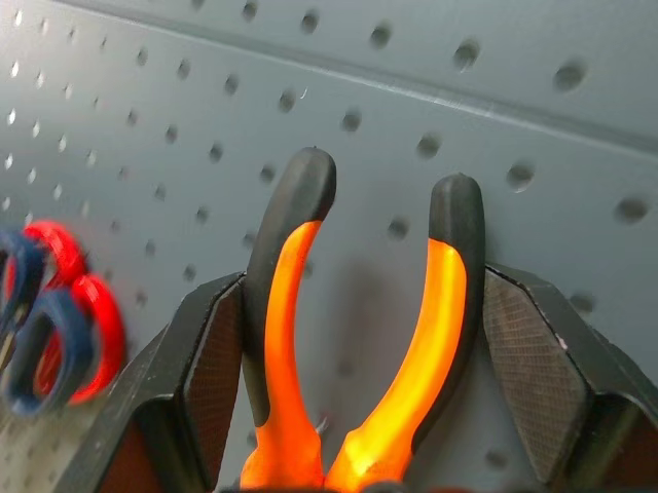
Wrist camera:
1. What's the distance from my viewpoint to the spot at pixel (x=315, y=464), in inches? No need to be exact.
3 inches
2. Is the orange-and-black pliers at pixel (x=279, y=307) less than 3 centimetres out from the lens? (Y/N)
N
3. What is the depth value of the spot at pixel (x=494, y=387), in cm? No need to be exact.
10 centimetres
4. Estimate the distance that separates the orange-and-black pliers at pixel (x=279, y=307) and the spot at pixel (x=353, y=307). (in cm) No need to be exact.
4 centimetres
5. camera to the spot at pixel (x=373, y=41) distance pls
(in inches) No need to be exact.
4 inches
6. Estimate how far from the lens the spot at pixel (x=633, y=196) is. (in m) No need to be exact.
0.09 metres
